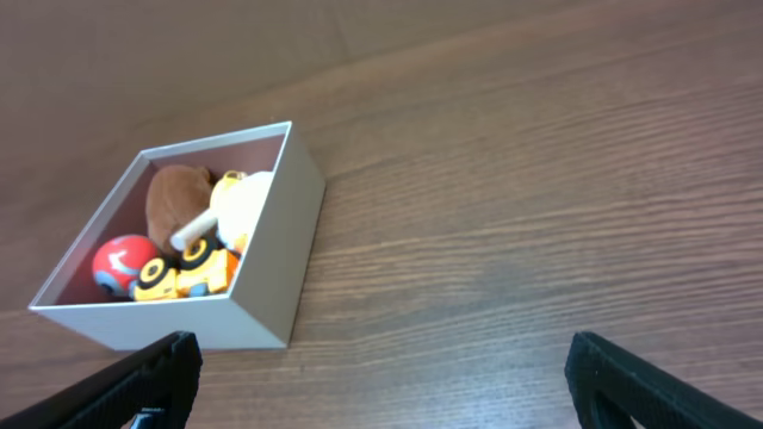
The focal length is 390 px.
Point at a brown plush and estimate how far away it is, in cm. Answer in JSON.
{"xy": [179, 188], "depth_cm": 37.8}
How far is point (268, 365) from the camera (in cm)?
31.8
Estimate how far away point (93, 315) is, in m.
0.30
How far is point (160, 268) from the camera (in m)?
0.33
